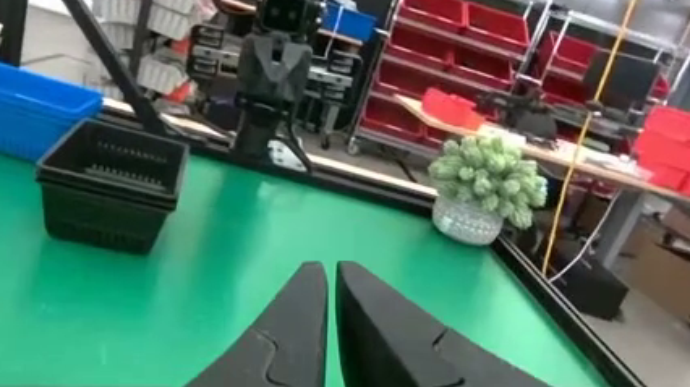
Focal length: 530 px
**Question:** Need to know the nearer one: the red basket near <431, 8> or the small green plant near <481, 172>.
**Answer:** The small green plant is nearer.

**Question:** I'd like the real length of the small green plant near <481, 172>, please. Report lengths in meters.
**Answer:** It comes to about 0.136 m.

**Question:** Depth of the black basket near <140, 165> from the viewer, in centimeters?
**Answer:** It's roughly 54.8 cm from the lens.

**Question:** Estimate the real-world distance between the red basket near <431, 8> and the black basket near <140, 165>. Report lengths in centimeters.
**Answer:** Approximately 378.6 cm.

